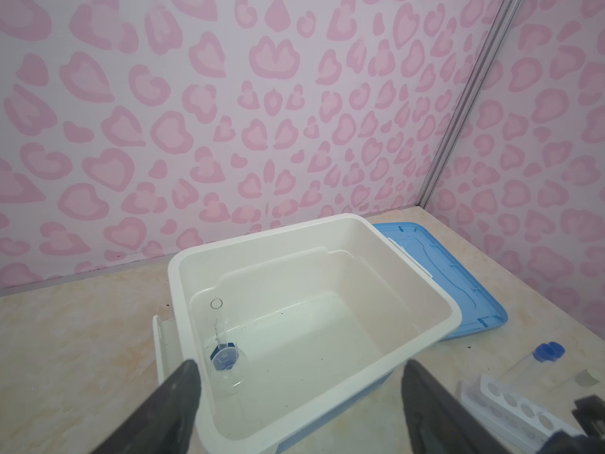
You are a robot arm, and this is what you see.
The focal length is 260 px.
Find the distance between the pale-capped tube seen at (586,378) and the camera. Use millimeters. Approx. 307 mm.
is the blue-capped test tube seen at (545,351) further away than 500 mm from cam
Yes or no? No.
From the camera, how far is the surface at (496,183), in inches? Approx. 29.6 in.
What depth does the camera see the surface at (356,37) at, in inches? Approx. 21.1 in.
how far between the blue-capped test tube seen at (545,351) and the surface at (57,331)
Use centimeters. Approx. 69.8 cm.
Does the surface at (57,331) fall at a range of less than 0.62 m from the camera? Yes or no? Yes.
